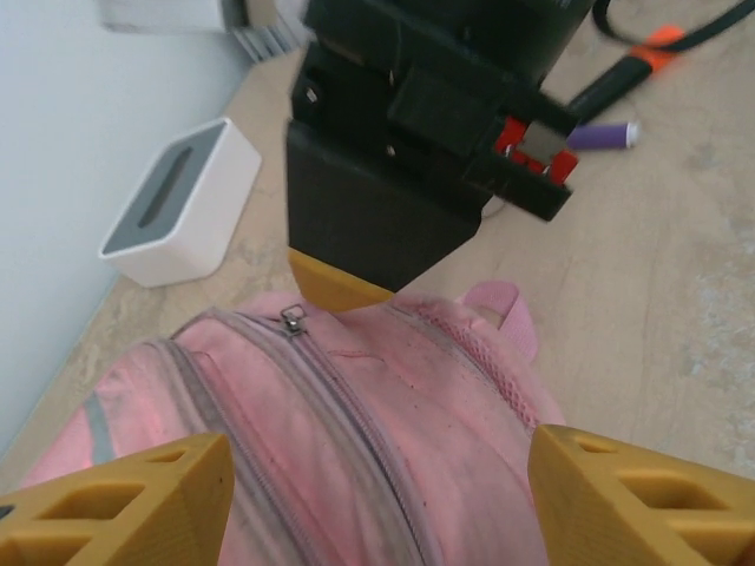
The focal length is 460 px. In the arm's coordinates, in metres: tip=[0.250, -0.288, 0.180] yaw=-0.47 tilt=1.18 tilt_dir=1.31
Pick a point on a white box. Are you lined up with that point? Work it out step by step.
White box: pixel (171, 232)
Spot straight below the gripper: (554, 562)
Gap right in the image ~ -0.267 m
Gap up in the image ~ 0.270 m
Image right, in the arm's axes = (cos(yaw), sin(yaw)) = (cos(-0.47), sin(-0.47)) = (0.892, -0.453)
Image up, in the arm's axes = (-sin(yaw), cos(yaw)) = (0.453, 0.892)
Move = gap right * image right + gap up * image up = -0.267 * (0.892, -0.453) + 0.270 * (0.453, 0.892) = (-0.116, 0.362) m
New position = tip + move = (0.250, -0.288) + (-0.116, 0.362) = (0.134, 0.074) m
Distance to move = sqrt((-0.116)**2 + 0.362**2) = 0.380 m
Lined up (within 0.02 m)? 0.380 >= 0.02, so no
